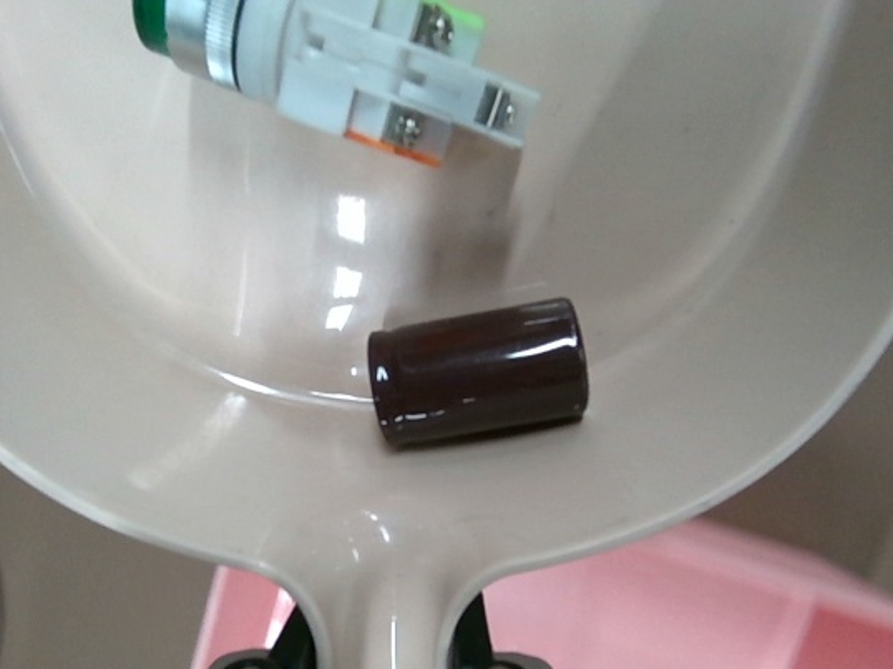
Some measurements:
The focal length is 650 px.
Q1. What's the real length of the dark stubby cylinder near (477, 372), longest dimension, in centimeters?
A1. 5.5 centimeters

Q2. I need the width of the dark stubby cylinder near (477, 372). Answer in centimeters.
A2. 3.2 centimeters

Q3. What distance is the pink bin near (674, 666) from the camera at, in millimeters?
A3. 381 millimeters

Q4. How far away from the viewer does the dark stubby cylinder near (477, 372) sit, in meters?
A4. 0.166 meters

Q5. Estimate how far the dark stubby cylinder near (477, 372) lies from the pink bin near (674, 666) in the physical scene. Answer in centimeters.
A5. 30.2 centimeters

